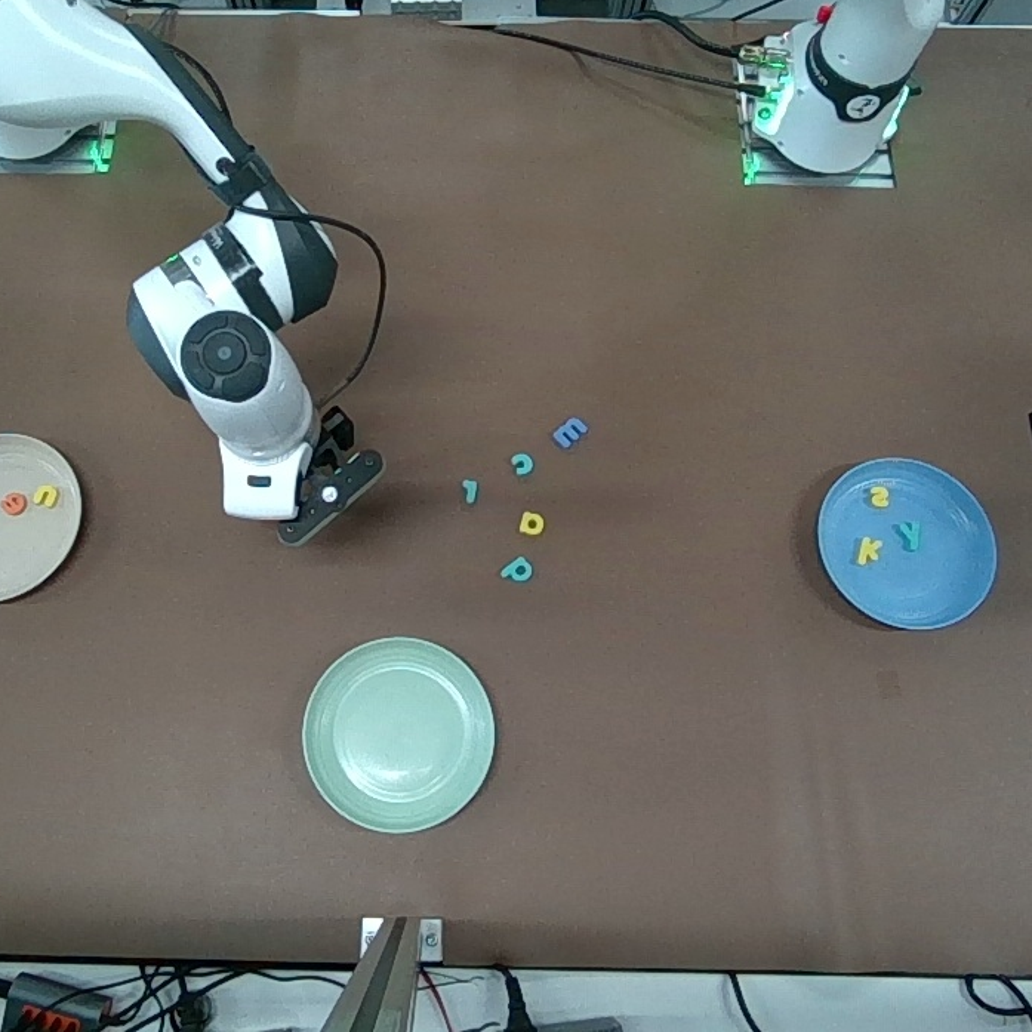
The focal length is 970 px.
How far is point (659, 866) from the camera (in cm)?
99.0
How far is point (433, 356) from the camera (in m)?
1.19
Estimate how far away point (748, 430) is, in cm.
114.3
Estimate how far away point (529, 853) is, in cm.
99.5
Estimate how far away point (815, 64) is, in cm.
115.3
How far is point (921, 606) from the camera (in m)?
1.07
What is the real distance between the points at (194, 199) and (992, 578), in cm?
106.0
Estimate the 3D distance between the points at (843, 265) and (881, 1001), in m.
0.83
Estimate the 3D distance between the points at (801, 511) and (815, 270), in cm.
32.3
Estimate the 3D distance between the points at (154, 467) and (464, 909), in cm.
59.6
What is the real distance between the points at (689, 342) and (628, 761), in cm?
50.9
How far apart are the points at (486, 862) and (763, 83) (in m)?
1.04
